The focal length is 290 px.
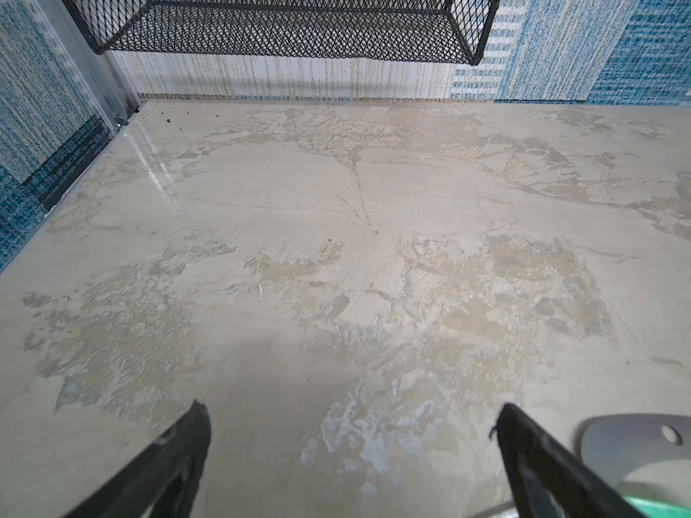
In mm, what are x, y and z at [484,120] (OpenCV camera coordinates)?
(168, -158, 342)

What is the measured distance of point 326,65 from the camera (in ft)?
1.18

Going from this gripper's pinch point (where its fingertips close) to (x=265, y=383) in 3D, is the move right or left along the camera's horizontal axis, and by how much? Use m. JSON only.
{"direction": "left", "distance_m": 0.047}

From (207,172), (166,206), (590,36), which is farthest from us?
(590,36)

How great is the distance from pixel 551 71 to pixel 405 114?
213 mm

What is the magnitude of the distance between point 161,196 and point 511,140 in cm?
36.1

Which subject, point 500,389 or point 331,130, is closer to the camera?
point 500,389

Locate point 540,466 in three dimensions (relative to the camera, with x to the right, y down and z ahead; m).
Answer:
(0.052, 0.052, 0.078)

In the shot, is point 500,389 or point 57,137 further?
point 57,137

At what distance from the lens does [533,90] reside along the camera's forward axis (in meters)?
0.39

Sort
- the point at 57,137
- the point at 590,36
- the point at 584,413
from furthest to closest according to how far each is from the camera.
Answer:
the point at 590,36, the point at 57,137, the point at 584,413

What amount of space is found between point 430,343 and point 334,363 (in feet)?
0.20

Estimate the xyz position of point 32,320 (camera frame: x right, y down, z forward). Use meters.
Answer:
(-0.197, 0.037, 0.189)

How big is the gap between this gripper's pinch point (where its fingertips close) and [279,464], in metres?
0.08

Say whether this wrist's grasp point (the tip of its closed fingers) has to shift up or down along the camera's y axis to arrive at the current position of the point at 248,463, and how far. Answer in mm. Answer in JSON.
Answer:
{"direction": "down", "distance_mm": 45}

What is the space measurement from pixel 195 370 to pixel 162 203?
150 millimetres

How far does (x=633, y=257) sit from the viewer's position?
0.22 meters

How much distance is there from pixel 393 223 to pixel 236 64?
290mm

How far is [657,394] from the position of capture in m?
0.16

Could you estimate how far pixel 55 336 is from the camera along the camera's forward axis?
0.602 feet

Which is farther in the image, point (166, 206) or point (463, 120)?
point (463, 120)

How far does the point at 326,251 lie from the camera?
0.22m

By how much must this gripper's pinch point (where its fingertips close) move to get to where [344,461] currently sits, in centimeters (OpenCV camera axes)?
(-0.2, 4.5, 5.1)

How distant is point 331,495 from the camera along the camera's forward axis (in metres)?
0.14

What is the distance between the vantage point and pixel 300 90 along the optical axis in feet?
1.24

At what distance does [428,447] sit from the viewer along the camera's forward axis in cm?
15.0

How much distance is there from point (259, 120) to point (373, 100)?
0.477ft
